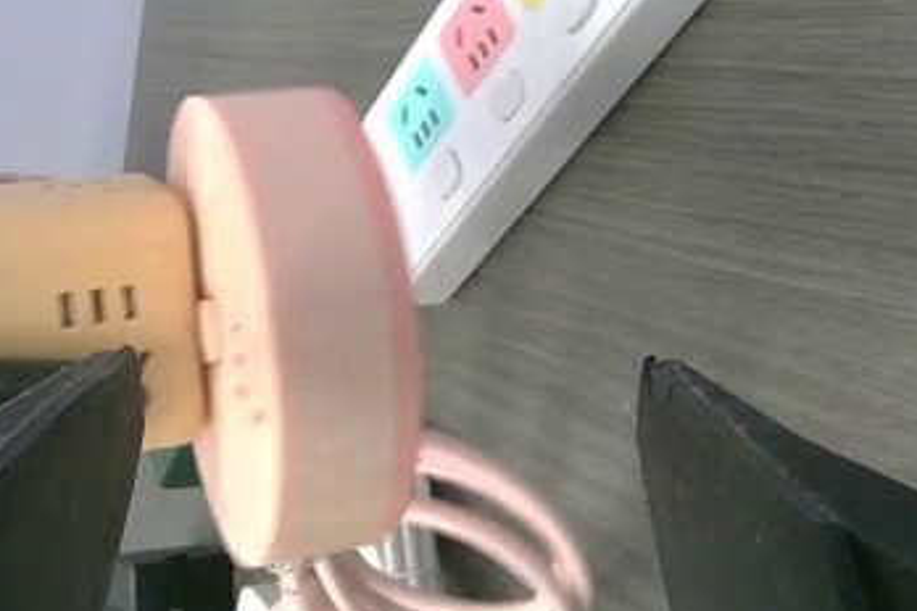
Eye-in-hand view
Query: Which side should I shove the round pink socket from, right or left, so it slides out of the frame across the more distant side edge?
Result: Left.
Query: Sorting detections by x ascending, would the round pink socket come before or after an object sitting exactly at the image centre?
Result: Before.
